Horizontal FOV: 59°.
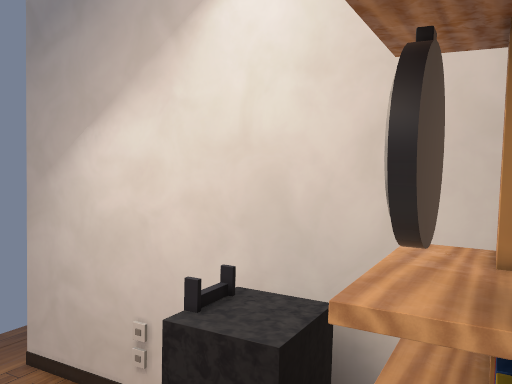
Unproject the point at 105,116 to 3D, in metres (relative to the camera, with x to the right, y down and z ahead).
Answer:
(-0.863, -0.433, 2.567)

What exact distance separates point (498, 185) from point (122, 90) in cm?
192.2

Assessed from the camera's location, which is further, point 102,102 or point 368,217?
point 102,102

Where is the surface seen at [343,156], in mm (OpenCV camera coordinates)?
(374, -152, 1915)

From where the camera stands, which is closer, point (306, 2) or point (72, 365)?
point (306, 2)

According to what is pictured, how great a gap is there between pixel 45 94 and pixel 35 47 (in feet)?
1.028

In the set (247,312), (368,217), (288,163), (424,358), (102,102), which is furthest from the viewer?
(102,102)

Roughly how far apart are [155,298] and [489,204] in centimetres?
170.4

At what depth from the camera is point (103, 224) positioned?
2610mm

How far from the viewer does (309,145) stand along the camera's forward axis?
198.6 cm

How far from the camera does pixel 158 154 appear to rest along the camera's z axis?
2395 mm

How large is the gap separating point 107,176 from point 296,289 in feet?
4.218

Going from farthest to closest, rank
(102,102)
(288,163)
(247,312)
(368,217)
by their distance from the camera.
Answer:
(102,102), (288,163), (368,217), (247,312)

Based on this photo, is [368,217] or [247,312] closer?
[247,312]

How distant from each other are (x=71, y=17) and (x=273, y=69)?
141.1 centimetres

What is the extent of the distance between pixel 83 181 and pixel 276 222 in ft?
4.230

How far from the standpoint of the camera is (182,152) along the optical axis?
2319 mm

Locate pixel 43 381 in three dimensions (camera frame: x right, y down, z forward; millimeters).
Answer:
(-1315, 1173, 2772)

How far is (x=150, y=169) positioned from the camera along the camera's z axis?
7.956 feet

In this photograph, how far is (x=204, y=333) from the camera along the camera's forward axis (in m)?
1.438

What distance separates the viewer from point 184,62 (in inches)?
90.13

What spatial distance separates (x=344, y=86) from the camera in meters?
1.901

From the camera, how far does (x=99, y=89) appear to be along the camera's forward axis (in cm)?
258.1
